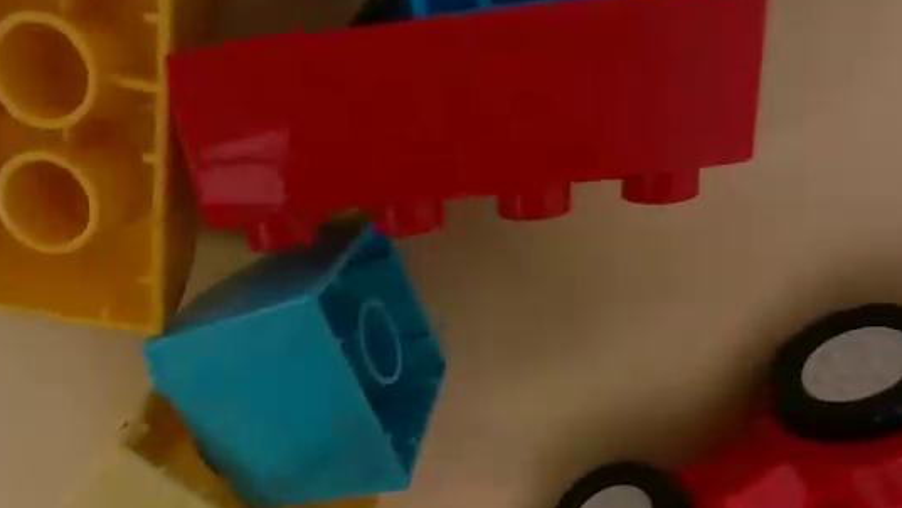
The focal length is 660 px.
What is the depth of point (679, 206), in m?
0.112
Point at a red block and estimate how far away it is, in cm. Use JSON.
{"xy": [514, 103], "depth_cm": 7.5}
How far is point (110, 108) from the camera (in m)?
0.089
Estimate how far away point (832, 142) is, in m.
0.108
